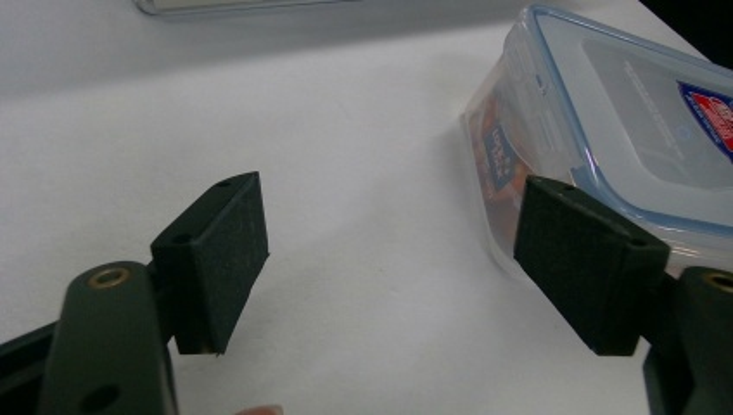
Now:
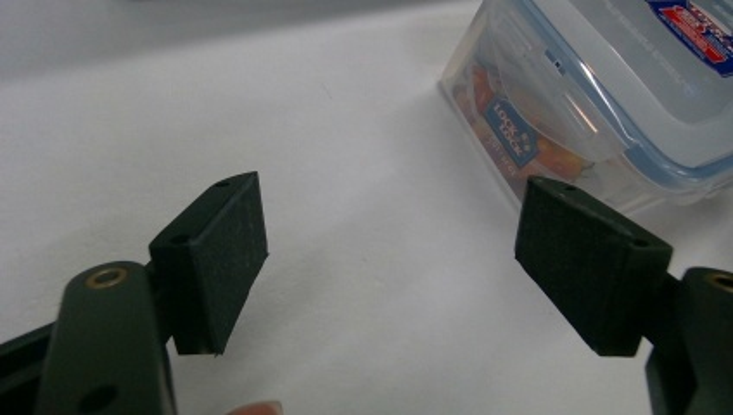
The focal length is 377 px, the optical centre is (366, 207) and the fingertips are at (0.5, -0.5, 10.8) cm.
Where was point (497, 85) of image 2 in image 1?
[499, 112]
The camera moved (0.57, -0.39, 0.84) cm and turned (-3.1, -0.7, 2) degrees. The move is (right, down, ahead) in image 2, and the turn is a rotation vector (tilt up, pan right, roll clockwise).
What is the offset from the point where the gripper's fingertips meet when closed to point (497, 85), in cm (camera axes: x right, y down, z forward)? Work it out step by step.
In image 1: (499, 112)
Lens distortion: small
With the camera's turn undone = (499, 112) rotated by (3.1, 0.7, -2) degrees = (503, 85)
Shift in x = 503 - 497 = 6 px, too small to triangulate
Depth by eye ≈ 17.8 cm
Right of the camera = (x - centre x) · depth / focal length = (497 - 366) · 17.8 / 377 = 6.2 cm
Down from the camera = (y - centre y) · depth / focal length = (85 - 207) · 17.8 / 377 = -5.8 cm
Offset = (right, down, depth) - fingertips = (6.2, -5.8, 17.8) - (0.5, -0.5, 10.8) = (5.7, -5.3, 7.0) cm
If I closed now, would that point be between the fingertips? no
